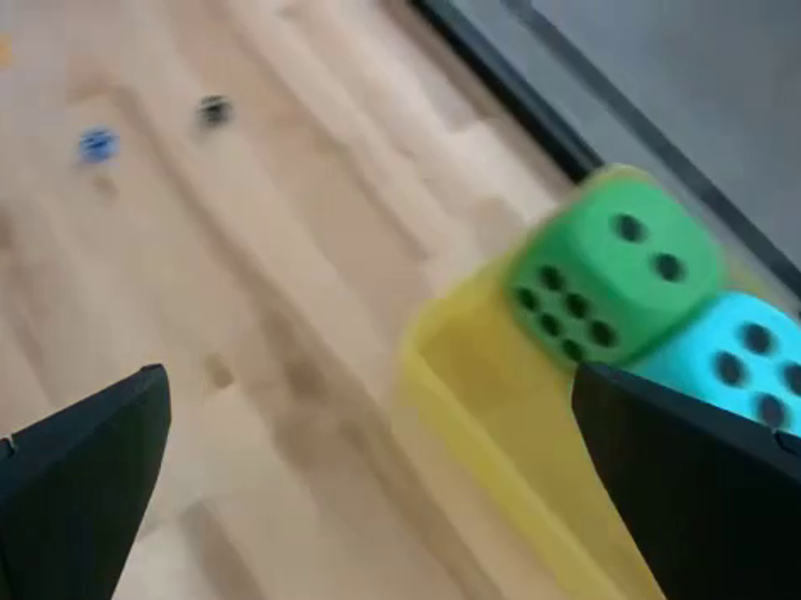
[request] In which direction and by how much should the end effector translate sideways to align with the teal die @ [745, 361]?
[reply] Right by 0.184 meters.
[request] Distance of the yellow tray @ [485, 388] from the gripper fingertips?
[reply] 0.233 meters.
[request] Operator question: is the green die @ [617, 272] on the right of the gripper?
[reply] Yes.
[request] camera to the teal die @ [745, 361] distance pls
[reply] 0.259 meters.
[request] How far from the camera would you say the green die @ [617, 272] is?
[reply] 0.272 meters.
